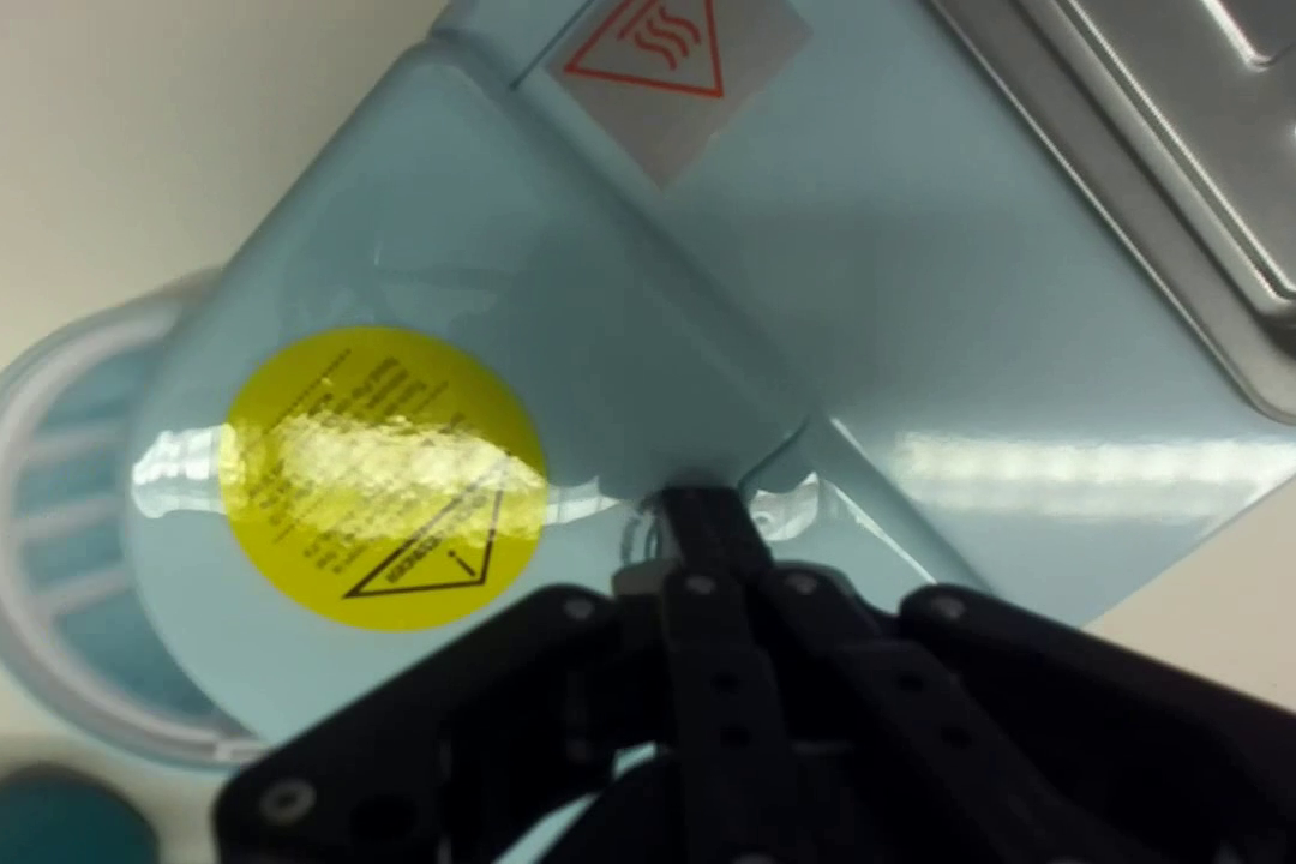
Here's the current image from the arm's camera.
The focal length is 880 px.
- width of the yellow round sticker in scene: 6.5 cm
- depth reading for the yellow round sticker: 17.2 cm
